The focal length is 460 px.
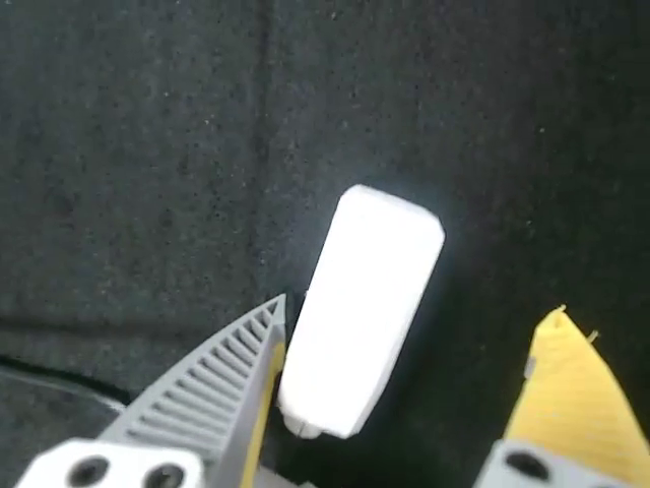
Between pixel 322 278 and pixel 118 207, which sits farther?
pixel 118 207

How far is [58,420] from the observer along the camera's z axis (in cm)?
13.6

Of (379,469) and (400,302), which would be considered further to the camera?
(379,469)

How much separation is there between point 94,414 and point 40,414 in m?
0.017

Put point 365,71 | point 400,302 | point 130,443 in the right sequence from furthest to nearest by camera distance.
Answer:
point 365,71 > point 400,302 > point 130,443

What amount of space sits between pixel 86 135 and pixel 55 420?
0.273ft

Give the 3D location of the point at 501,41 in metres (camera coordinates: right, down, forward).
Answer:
(0.049, -0.051, 0.121)

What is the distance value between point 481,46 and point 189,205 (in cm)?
9.0

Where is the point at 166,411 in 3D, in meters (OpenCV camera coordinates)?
(-0.028, 0.033, 0.087)

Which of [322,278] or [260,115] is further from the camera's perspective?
[260,115]

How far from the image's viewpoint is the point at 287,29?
0.126m

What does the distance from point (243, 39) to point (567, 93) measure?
0.087m

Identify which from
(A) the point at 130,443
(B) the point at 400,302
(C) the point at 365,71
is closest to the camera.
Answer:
(A) the point at 130,443

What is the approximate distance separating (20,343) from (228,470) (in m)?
0.090

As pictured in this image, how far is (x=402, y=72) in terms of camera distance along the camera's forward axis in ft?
0.405

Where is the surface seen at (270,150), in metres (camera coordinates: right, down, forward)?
(-0.012, -0.024, 0.128)

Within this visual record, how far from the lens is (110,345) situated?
13.4 cm

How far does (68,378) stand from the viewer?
135 millimetres

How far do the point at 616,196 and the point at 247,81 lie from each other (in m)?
0.102

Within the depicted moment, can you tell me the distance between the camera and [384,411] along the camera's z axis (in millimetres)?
128

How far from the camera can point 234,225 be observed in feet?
0.426

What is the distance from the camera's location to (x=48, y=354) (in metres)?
0.135

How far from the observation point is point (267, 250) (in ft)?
0.424
